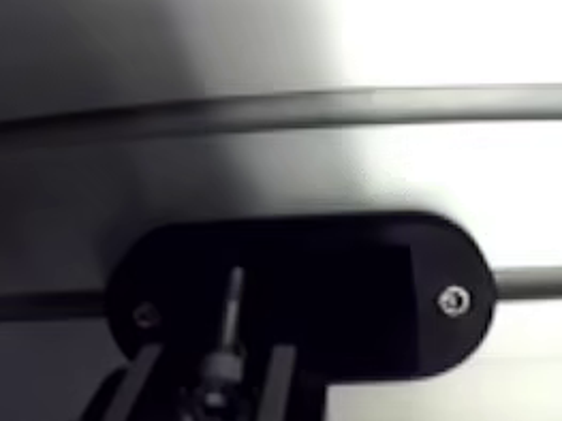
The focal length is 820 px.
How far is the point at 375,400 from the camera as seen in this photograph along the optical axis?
0.752ft

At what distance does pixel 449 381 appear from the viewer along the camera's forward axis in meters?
0.23

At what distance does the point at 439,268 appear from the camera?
205 millimetres

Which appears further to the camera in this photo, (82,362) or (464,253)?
(82,362)

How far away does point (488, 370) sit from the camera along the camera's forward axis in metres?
0.22

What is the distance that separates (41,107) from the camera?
216 millimetres

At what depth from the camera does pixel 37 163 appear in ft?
0.72

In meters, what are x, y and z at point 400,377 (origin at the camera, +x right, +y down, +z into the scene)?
(0.031, 0.043, 0.210)

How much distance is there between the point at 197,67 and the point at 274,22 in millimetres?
23

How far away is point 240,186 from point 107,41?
53 mm

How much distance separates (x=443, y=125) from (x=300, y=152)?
37mm

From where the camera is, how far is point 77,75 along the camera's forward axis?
21.3cm

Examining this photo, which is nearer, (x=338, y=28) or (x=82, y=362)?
(x=338, y=28)

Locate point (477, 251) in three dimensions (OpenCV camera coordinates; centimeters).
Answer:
(5.0, 1.0, 20.5)

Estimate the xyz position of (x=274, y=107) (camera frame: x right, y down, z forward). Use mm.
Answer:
(-2, -27, 217)

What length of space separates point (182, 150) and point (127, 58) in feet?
0.09

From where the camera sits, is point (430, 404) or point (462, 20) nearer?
point (462, 20)

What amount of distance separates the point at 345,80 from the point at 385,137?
0.060 feet

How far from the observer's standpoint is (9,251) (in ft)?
0.74

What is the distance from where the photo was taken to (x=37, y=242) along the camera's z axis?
0.741 ft

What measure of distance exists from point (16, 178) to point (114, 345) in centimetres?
5.6
